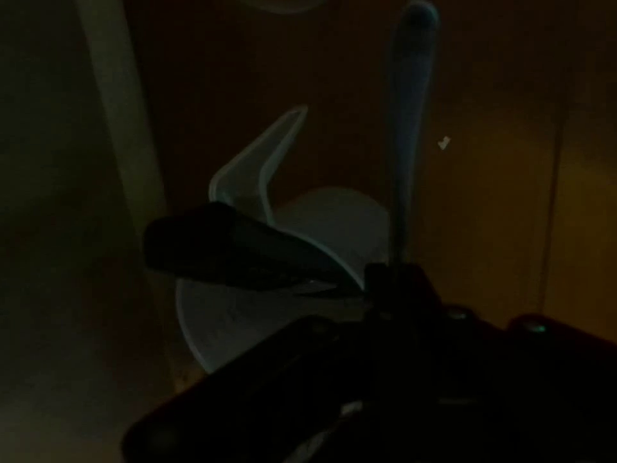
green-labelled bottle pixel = not in frame
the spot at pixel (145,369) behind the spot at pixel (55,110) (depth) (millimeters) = 86
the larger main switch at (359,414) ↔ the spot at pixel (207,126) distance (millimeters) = no larger main switch visible
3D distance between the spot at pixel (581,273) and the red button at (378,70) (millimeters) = not in view
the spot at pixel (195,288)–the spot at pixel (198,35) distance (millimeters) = 189
